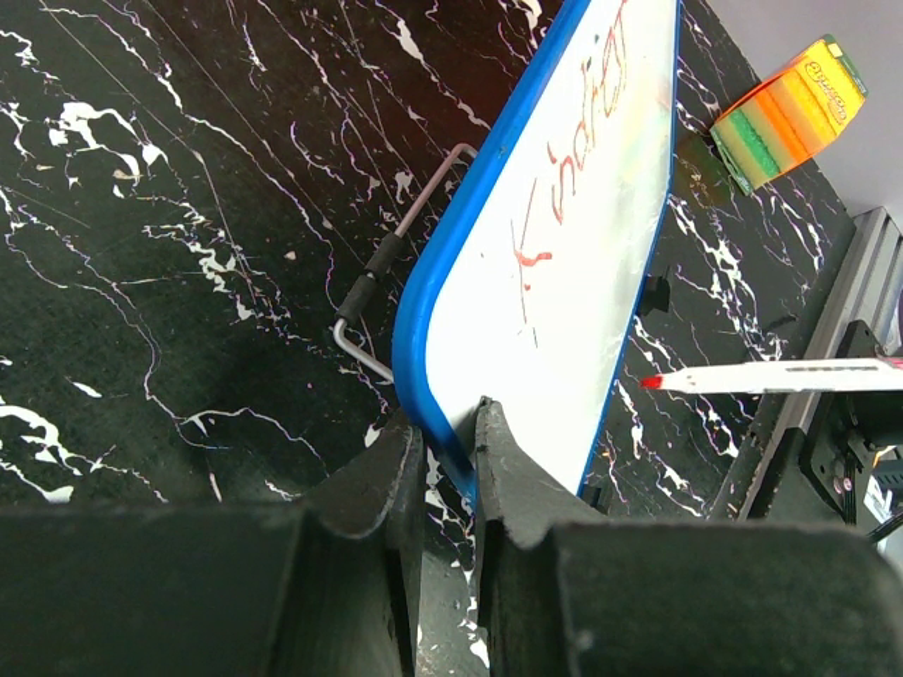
Does the marker located at (851,374) lie on the left-hand or right-hand side of the gripper?
Answer: right
please estimate depth for the whiteboard located at (518,299)
Use cm. Number only.
Answer: 15.2
Sideways distance, fingertips to the whiteboard located at (518,299) in cm? Number only. Positive means right.
Answer: 2.0
What's the z-distance of the marker located at (851,374) from the camera in cm? Number only.
Answer: 16.6
